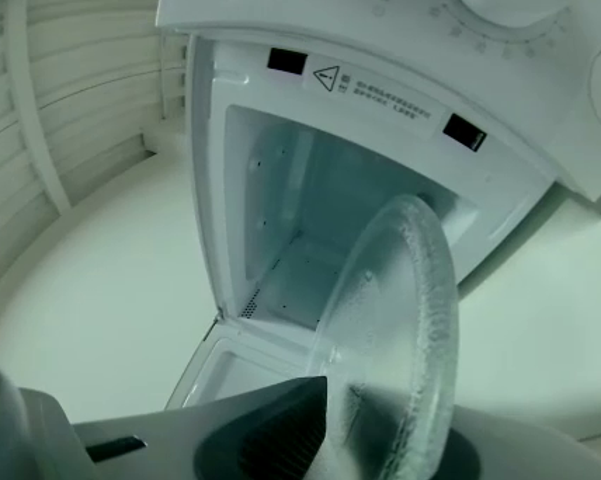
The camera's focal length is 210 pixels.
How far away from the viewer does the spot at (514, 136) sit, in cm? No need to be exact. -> Measured from the camera, the spot at (514, 136) is 8 cm away.
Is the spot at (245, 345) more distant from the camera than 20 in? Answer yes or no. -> No.
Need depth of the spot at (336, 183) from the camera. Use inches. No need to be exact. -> The estimated depth of the spot at (336, 183) from the camera is 16 in.
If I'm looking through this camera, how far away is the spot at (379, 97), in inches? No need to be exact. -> The estimated depth of the spot at (379, 97) from the camera is 4 in.
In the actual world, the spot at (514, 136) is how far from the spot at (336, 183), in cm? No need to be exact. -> Going straight from the spot at (514, 136) to the spot at (336, 183) covers 32 cm.
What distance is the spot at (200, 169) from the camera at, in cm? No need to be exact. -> The camera sees the spot at (200, 169) at a depth of 18 cm.
